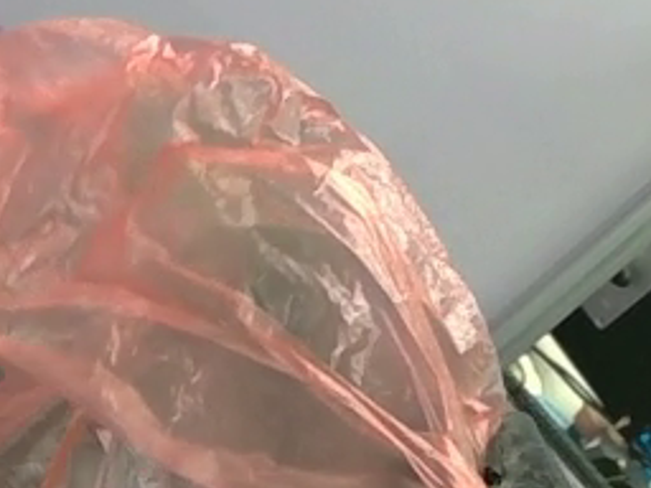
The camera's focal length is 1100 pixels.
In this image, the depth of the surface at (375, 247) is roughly 128 mm.
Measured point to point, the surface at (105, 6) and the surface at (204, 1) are 69 mm apart.
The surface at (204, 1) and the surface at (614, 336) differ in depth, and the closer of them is the surface at (204, 1).
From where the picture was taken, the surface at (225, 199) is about 134 mm away.
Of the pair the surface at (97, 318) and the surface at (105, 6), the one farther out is the surface at (105, 6).
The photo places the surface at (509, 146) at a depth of 864 mm.
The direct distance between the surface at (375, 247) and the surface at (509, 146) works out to 754 mm.
